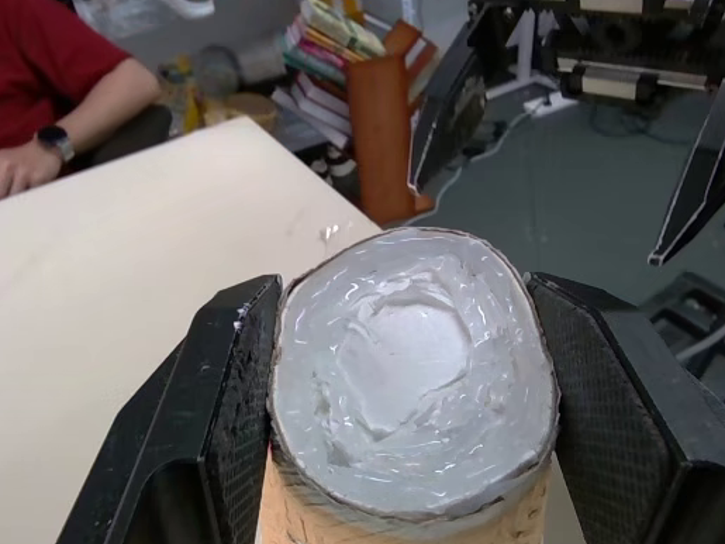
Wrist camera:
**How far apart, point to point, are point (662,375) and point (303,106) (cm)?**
Around 136.8cm, point to point.

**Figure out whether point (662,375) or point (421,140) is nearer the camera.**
Point (662,375) is closer to the camera.

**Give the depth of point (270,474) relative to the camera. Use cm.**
8.9cm.

